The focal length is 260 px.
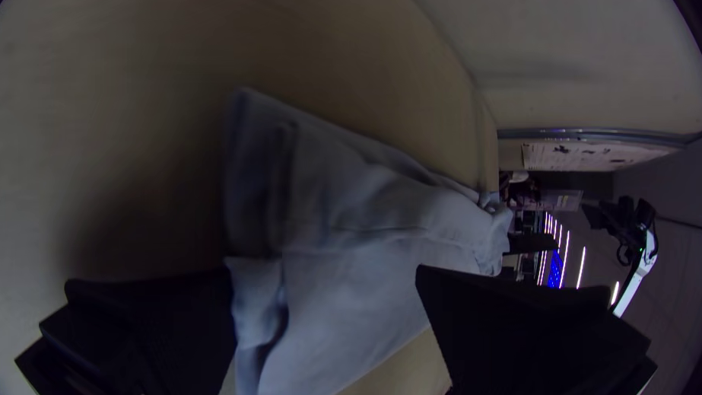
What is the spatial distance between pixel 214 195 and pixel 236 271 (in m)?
0.037

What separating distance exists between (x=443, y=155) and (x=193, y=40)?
11.89 inches

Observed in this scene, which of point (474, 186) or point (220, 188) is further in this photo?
point (474, 186)

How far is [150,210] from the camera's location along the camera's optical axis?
8.0cm

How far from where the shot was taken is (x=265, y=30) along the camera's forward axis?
0.120 metres

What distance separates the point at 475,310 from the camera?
64 mm

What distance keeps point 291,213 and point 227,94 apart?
0.211 ft

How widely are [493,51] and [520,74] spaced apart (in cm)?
12.8

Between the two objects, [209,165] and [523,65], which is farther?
[523,65]

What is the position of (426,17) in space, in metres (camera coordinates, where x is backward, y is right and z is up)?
(-0.311, 0.115, 0.268)

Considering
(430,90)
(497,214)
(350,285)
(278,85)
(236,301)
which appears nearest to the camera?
(236,301)

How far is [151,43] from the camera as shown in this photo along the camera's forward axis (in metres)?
0.074

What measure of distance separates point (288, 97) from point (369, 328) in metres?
0.164

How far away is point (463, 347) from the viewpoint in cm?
6.8

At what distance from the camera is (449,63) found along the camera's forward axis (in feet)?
1.249

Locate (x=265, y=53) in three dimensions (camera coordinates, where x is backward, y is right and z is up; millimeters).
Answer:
(-122, -45, 79)

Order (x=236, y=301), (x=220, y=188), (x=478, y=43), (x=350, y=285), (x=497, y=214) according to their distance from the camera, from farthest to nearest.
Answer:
(x=497, y=214)
(x=478, y=43)
(x=350, y=285)
(x=220, y=188)
(x=236, y=301)

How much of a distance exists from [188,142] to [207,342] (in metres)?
0.078

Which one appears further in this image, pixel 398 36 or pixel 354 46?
pixel 398 36

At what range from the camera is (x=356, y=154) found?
0.503 ft

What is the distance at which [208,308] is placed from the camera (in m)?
0.063

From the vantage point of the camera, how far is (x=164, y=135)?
0.086 metres

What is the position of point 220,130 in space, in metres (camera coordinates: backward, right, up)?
(-0.105, -0.058, 0.030)
